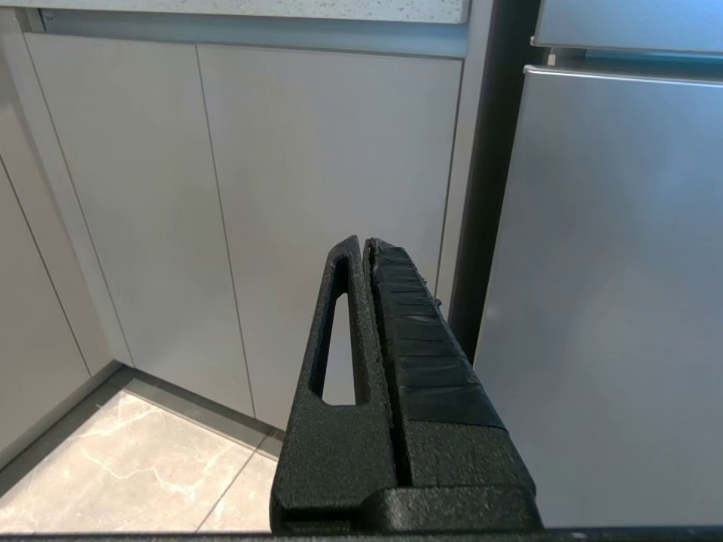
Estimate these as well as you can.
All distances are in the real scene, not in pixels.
What distance is there between the point at (159, 427) and the point at (213, 339)? Round it.
=> Around 33 cm.
Estimate the camera's range to the point at (250, 439). Round it.
=> The camera is 100 cm from the point at (250, 439).
i need the depth for the point at (605, 153)
Round it.
=> That's 38 cm.
Measured from the camera, is the point at (611, 31) farther than the point at (213, 339)?
=> no
How far is the point at (671, 95) located from the point at (250, 439)? Round it.
=> Around 92 cm, point to point.
